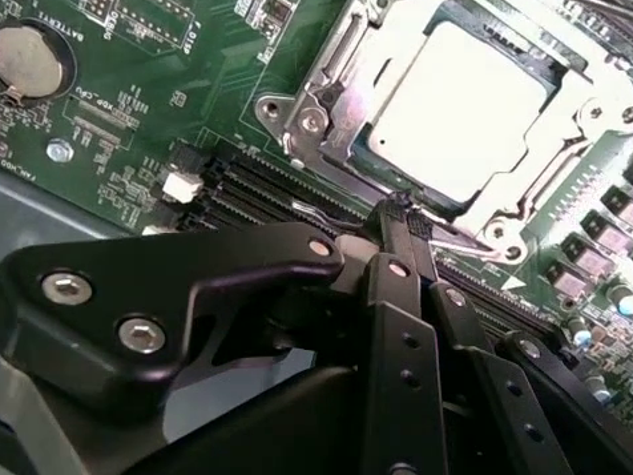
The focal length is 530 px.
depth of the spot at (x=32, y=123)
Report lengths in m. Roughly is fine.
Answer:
That's 0.17 meters.
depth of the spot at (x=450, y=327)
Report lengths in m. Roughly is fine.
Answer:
That's 0.11 meters.
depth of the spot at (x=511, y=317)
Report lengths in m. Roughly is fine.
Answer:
That's 0.19 meters.
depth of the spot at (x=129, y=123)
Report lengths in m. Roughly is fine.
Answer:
That's 0.17 meters.
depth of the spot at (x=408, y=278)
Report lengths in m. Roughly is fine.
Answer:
That's 0.12 meters.
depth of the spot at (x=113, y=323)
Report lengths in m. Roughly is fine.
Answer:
That's 0.07 meters.
